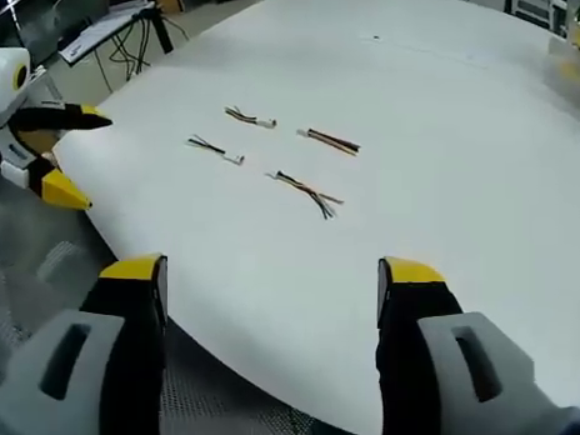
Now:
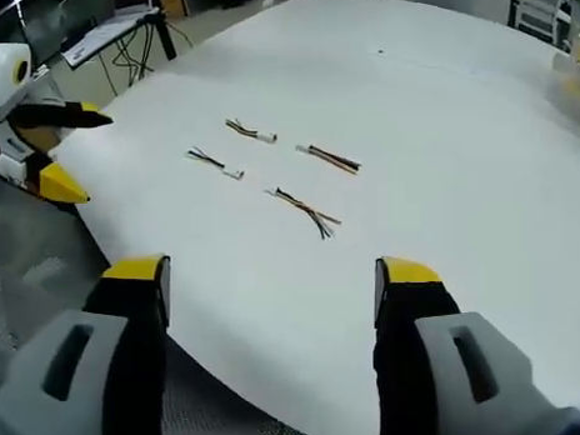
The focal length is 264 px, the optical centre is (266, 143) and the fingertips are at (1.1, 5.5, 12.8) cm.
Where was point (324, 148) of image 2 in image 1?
[323, 131]
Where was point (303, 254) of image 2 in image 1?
[305, 235]
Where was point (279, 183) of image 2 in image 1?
[280, 166]
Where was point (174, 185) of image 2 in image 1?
[174, 174]
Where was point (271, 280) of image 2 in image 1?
[274, 263]
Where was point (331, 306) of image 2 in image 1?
[335, 289]
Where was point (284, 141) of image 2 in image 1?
[283, 126]
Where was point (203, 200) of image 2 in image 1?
[203, 187]
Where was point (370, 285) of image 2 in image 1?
[373, 283]
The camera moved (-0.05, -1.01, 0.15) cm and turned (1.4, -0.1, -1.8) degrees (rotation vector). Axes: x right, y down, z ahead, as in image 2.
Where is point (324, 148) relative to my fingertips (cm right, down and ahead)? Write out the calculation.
Same point in image 1: (323, 131)
Lens distortion: small
Corrected for the turn = (323, 131) rotated by (-1.4, 0.1, 1.8) degrees = (324, 139)
Disparity in y = 139 − 148 = -9 px, too small to triangulate
Depth by eye ≈ 32.4 cm
Right of the camera ≈ 7.3 cm
Down from the camera ≈ 0.6 cm
Offset = (right, down, depth) − fingertips = (7.3, 0.6, 32.4) − (1.1, 5.5, 12.8) = (6.2, -4.9, 19.6) cm
Is that point where the fingertips would close? no
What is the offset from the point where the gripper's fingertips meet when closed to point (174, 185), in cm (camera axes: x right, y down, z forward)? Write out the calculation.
Same point in image 1: (174, 174)
Lens distortion: small
Corrected for the turn = (174, 174) rotated by (-1.4, 0.1, 1.8) degrees = (173, 178)
Disparity in y = 178 − 185 = -7 px, too small to triangulate
Depth by eye ≈ 32.1 cm
Right of the camera ≈ -11.8 cm
Down from the camera ≈ 5.4 cm
Offset = (right, down, depth) − fingertips = (-11.8, 5.4, 32.1) − (1.1, 5.5, 12.8) = (-12.9, -0.1, 19.3) cm
Is that point where the fingertips would close? no
